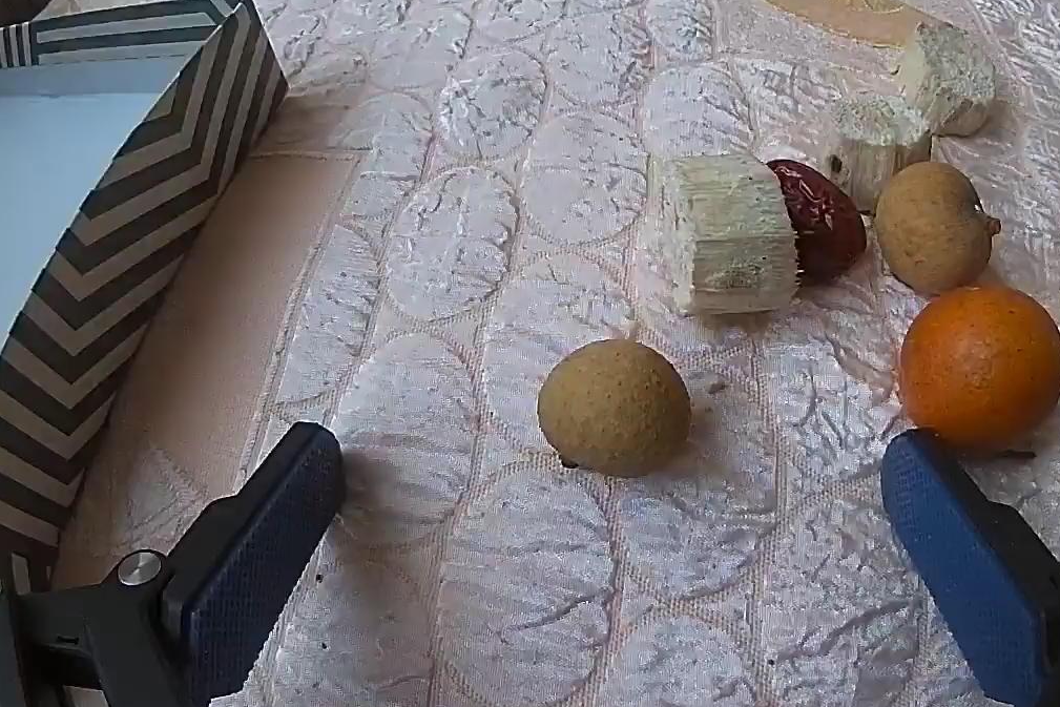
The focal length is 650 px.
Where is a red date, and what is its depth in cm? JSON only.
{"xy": [828, 226], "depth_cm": 12.7}
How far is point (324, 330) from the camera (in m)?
0.127
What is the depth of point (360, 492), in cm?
10.7
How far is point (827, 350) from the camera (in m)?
0.123
